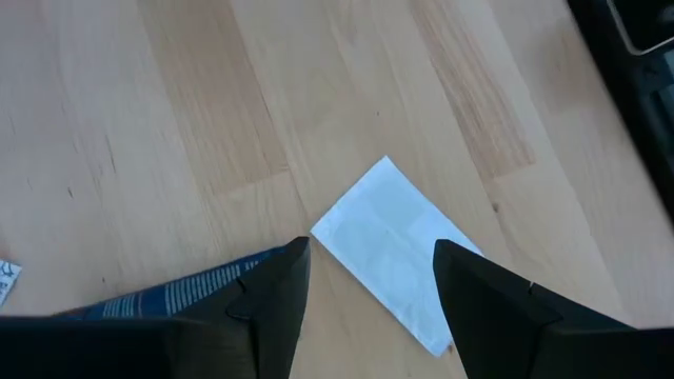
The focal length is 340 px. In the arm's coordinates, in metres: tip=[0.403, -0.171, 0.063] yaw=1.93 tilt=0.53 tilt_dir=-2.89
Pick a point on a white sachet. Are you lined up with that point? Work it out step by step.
White sachet: pixel (394, 247)
Going straight down, the gripper lands at: (352, 253)
Error right in the image ≈ 0.021 m
Error up in the image ≈ 0.003 m
Image right, in the arm's axes = (cos(yaw), sin(yaw)) = (cos(1.93), sin(1.93)) = (-0.352, 0.936)
Image up, in the arm's axes = (-sin(yaw), cos(yaw)) = (-0.936, -0.352)
Move = error right × image right + error up × image up = 0.021 × (-0.352, 0.936) + 0.003 × (-0.936, -0.352) = (-0.010, 0.019) m
Target = tip + move = (0.403, -0.171) + (-0.010, 0.019) = (0.393, -0.152) m
Distance to move = √((-0.010)² + 0.019²) = 0.021 m
Lined up (within 0.02 m)? 0.021 ≥ 0.02, so no
